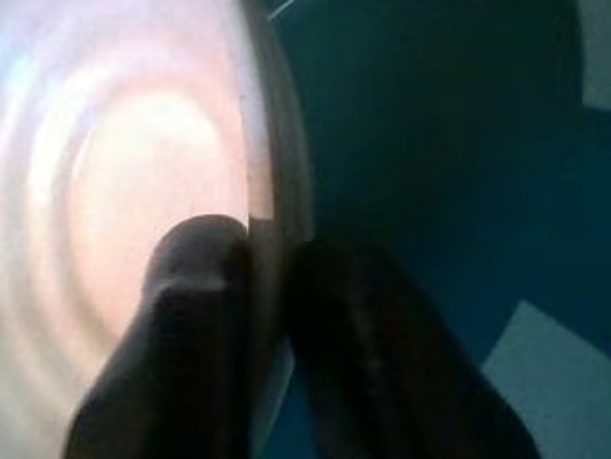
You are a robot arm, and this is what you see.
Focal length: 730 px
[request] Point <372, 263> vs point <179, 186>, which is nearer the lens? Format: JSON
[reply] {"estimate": "point <372, 263>"}
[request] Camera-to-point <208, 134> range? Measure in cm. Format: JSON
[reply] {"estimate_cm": 15.0}
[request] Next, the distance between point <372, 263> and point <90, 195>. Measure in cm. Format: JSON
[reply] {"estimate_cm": 11.1}
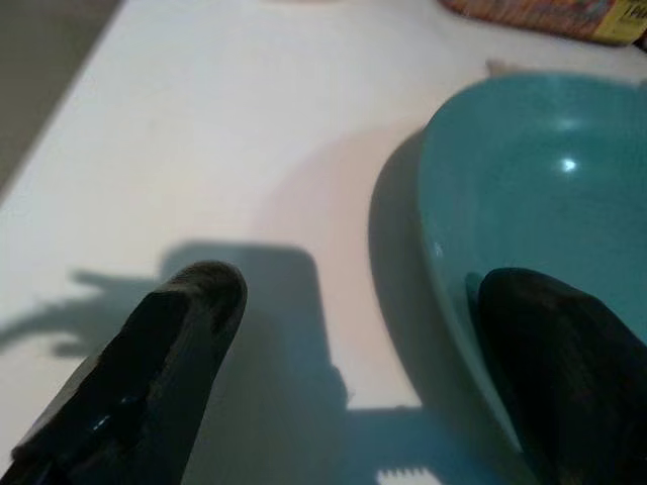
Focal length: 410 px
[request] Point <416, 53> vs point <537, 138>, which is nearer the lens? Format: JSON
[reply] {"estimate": "point <537, 138>"}
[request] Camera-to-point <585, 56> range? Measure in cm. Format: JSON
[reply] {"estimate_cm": 30.8}
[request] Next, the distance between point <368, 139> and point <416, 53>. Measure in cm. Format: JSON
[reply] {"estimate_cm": 11.3}
